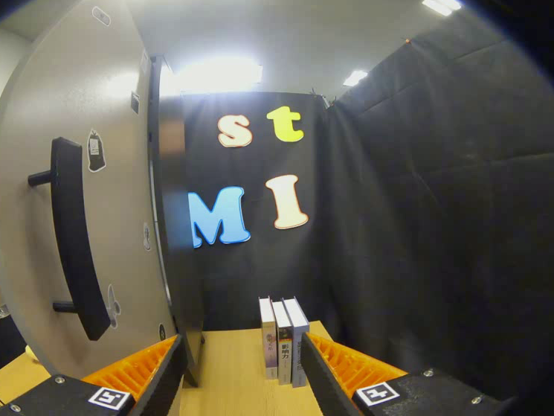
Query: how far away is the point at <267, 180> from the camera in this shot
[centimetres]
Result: 118.7 cm.
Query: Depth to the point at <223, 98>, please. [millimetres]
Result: 1315 mm.
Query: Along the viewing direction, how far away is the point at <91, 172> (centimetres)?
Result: 17.9 cm.
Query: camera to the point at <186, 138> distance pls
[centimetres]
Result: 115.2 cm.
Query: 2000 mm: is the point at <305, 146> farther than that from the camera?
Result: No.
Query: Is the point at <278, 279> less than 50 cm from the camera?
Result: No.
